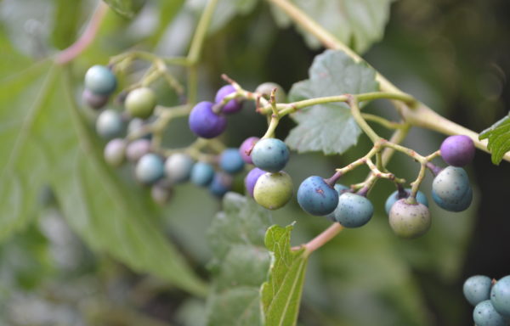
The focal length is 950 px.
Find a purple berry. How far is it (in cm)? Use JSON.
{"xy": [206, 120], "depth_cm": 19.3}
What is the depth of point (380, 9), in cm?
24.1
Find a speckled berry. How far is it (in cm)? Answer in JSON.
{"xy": [317, 196], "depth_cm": 16.7}
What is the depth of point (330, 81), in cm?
20.2
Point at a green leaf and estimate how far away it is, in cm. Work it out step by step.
Location: (329, 115)
Edges: (311, 150), (347, 55)
Span in pixels = √((347 - 311)² + (150 - 55)²) = 102 px
True span ≈ 2.2 cm
Distance = focal length × true span / span in pixels = 950 × 2.2 / 102 = 20.5 cm
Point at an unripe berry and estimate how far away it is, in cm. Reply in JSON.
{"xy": [273, 190], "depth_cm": 17.2}
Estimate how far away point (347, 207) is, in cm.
17.0
